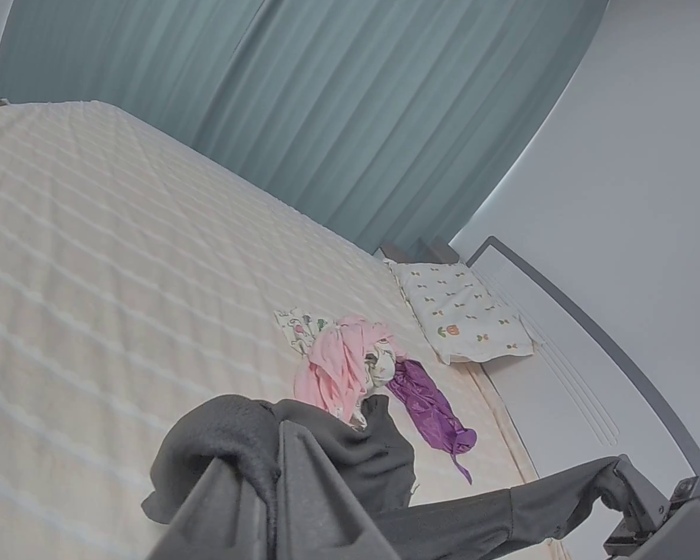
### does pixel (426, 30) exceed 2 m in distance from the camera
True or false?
False.

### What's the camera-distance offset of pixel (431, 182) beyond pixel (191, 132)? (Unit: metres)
0.35

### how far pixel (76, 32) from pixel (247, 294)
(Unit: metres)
2.02

